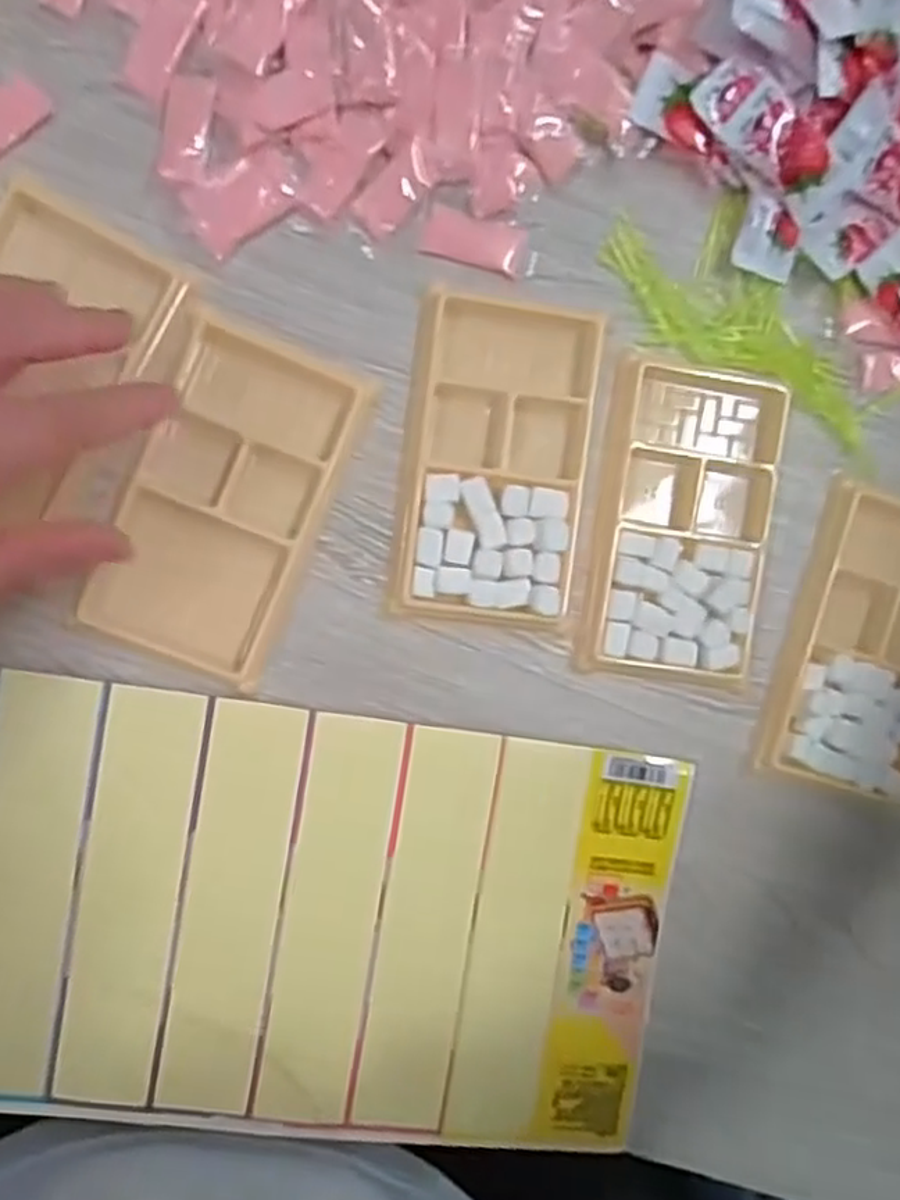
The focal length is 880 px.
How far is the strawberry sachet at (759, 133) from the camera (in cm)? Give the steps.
Endpoints: (708, 74), (817, 183)
True size: about 6.2 cm
Size in the image = sqrt((817 - 708)^2 + (183 - 74)^2) = 154 px
Depth = focal length * true size / size in the image = 880 * 6.2 / 154 = 35.4 cm
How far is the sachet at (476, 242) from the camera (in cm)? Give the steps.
Endpoints: (424, 226), (533, 258)
True size: about 4.7 cm
Size in the image = sqrt((533 - 424)^2 + (258 - 226)^2) = 114 px
Depth = focal length * true size / size in the image = 880 * 4.7 / 114 = 36.3 cm
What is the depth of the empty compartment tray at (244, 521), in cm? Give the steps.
Endpoints: (288, 345), (159, 654)
True size: about 13.2 cm
Size in the image = sqrt((288 - 159)^2 + (654 - 345)^2) = 335 px
Depth = focal length * true size / size in the image = 880 * 13.2 / 335 = 34.7 cm
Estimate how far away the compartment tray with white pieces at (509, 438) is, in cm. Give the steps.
Endpoints: (514, 303), (471, 622)
True size: about 13.2 cm
Size in the image = sqrt((514 - 471)^2 + (622 - 303)^2) = 322 px
Depth = focal length * true size / size in the image = 880 * 13.2 / 322 = 36.1 cm
